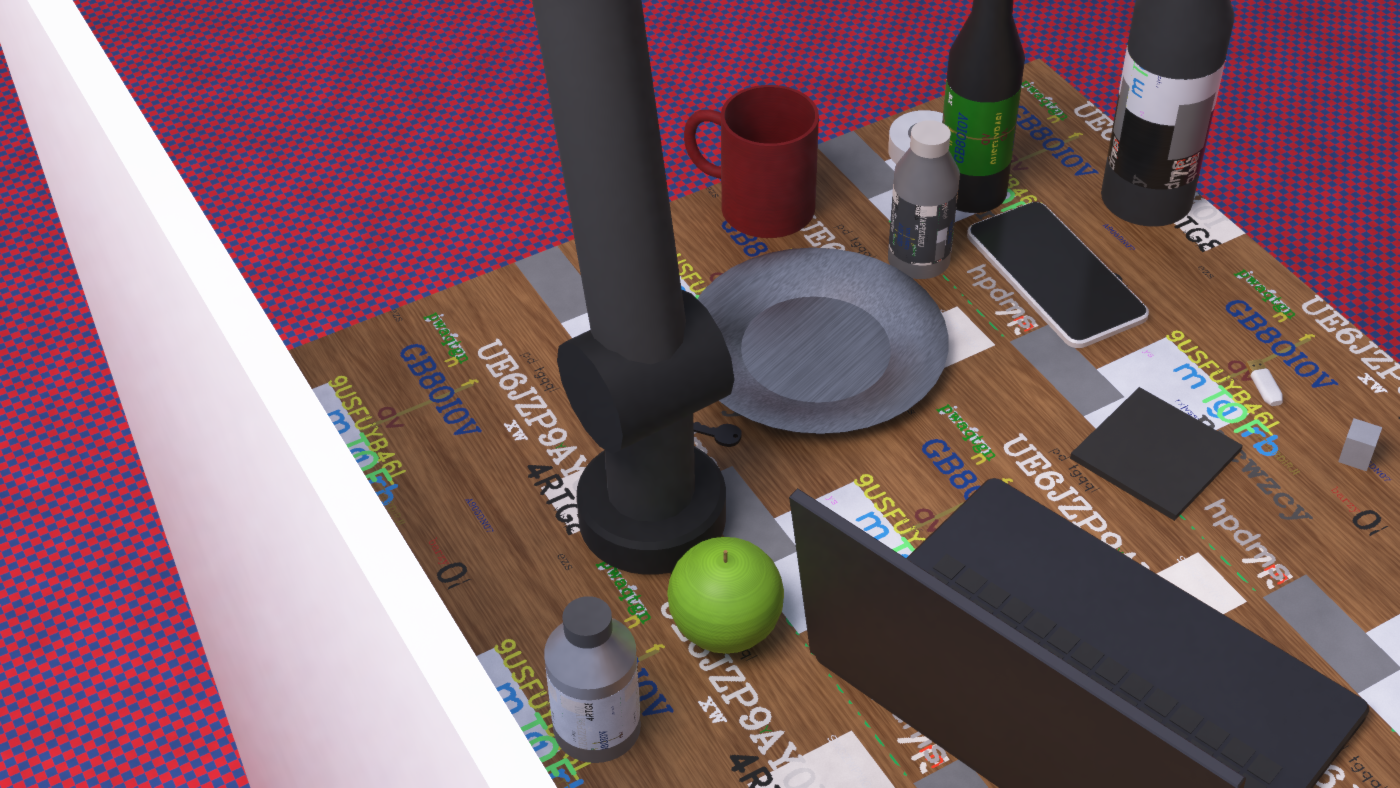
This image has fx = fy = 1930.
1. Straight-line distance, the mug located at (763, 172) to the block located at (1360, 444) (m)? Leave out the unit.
0.50
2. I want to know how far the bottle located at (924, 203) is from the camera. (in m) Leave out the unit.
1.49
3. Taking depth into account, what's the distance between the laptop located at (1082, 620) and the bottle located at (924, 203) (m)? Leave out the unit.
0.37
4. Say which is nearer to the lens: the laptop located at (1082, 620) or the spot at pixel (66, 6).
spot at pixel (66, 6)
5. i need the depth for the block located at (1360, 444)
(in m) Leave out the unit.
1.39
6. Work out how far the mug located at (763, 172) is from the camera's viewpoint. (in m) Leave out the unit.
1.54
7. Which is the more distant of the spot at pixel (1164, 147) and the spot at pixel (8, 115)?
spot at pixel (8, 115)
